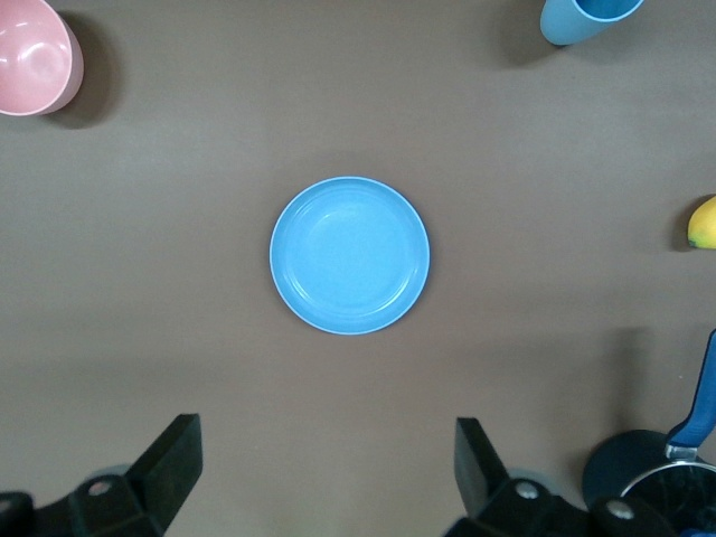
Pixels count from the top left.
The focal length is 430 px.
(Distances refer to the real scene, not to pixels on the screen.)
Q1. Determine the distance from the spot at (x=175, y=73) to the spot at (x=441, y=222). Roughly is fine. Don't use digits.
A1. Thirty-eight centimetres

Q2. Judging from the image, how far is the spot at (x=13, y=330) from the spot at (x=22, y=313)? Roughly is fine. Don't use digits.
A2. Three centimetres

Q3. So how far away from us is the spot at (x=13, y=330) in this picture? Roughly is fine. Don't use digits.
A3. Fifty-nine centimetres

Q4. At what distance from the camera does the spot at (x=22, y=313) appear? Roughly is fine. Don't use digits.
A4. Fifty-eight centimetres

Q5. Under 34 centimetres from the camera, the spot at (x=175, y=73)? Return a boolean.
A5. False

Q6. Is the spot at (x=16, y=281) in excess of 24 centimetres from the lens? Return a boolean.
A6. True

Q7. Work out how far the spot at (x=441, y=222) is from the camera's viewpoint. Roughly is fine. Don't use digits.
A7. Fifty-five centimetres

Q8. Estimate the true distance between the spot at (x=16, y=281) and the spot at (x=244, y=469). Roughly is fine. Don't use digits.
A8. Forty centimetres

